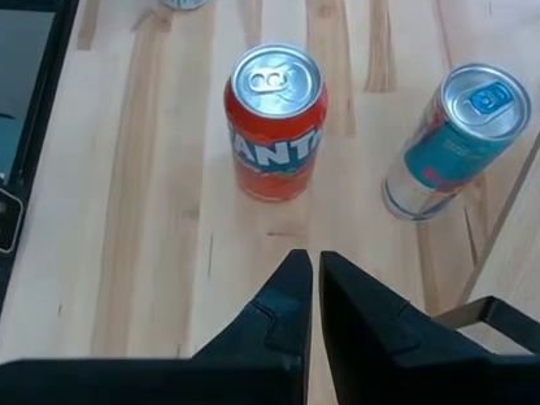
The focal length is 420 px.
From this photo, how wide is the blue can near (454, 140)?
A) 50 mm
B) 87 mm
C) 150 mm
A)
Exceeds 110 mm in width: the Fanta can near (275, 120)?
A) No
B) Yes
A)
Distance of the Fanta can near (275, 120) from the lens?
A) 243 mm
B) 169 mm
A)
